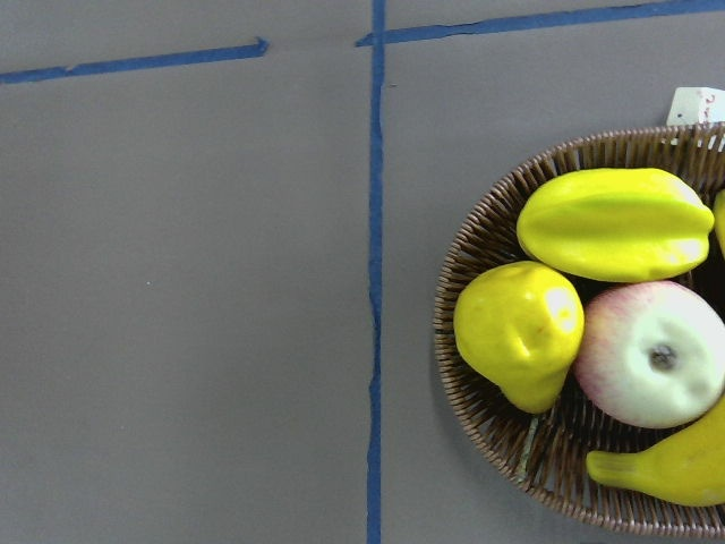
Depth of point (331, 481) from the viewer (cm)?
roughly 38 centimeters
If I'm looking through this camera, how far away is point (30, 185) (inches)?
roughly 17 inches
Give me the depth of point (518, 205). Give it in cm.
roughly 33 centimeters
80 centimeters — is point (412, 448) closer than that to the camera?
yes
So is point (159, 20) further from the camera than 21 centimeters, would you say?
yes
